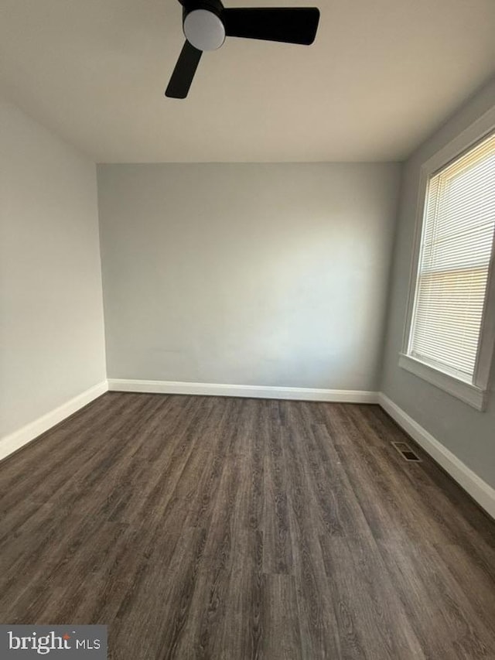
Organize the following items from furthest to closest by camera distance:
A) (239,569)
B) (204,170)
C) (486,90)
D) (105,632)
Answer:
(204,170), (486,90), (239,569), (105,632)

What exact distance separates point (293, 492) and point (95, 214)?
339 cm

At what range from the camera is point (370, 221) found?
306 cm

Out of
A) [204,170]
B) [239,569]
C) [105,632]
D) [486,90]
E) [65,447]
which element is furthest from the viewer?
[204,170]

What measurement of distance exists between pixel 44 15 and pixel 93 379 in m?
2.92

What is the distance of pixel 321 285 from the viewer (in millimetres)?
3180

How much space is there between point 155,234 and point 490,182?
3004mm

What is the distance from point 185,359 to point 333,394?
1831 millimetres

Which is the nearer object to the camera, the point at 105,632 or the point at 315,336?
the point at 105,632

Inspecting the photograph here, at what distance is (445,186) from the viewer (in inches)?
90.4

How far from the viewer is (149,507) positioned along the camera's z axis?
166cm

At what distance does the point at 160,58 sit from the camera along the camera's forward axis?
164 centimetres

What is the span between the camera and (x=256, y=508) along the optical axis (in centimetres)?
168

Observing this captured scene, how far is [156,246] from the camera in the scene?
325cm

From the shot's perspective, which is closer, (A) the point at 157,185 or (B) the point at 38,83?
(B) the point at 38,83

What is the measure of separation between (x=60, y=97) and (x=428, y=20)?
2332mm

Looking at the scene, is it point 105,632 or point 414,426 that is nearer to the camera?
point 105,632

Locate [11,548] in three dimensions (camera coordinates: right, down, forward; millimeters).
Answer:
(-1158, 1069, 1377)

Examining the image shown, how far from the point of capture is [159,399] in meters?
3.31

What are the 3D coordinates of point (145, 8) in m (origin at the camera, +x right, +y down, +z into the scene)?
(-0.49, -1.54, 1.35)

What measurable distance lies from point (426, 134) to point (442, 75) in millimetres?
778

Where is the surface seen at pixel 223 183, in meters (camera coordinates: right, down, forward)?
(-0.26, -1.62, 3.11)

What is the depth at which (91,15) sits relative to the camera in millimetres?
1389
